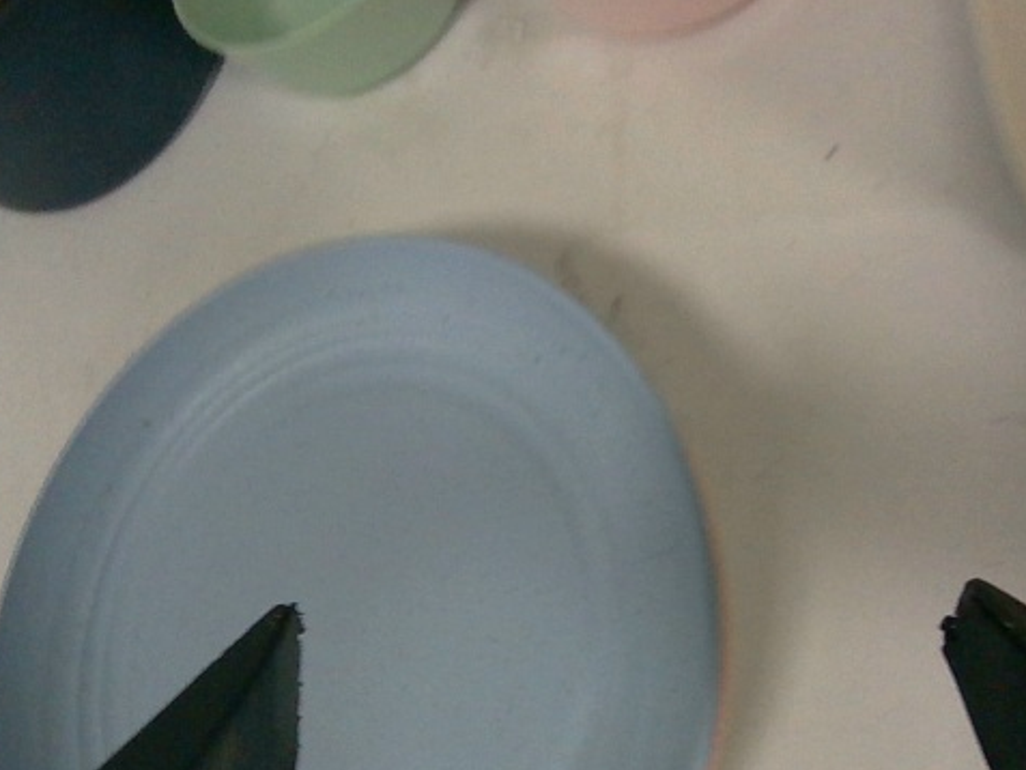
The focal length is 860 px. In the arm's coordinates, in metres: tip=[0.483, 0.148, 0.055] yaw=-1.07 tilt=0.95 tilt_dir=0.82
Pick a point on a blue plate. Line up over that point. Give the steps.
Blue plate: at (392, 439)
Spot straight below the gripper: (727, 670)
Error right in the image ≈ -0.104 m
Error up in the image ≈ 0.074 m
Image right, in the arm's axes = (cos(yaw), sin(yaw)) = (cos(-1.07), sin(-1.07)) = (0.480, -0.877)
Image up, in the arm's axes = (-sin(yaw), cos(yaw)) = (0.877, 0.480)
Move = error right × image right + error up × image up = -0.104 × (0.480, -0.877) + 0.074 × (0.877, 0.480) = (0.015, 0.127) m
Goal = tip + move = (0.483, 0.148) + (0.015, 0.127) = (0.498, 0.275) m
Length of the move = √(0.015² + 0.127²) = 0.128 m
Already lined up (within 0.02 m)? 0.128 ≥ 0.02, so no
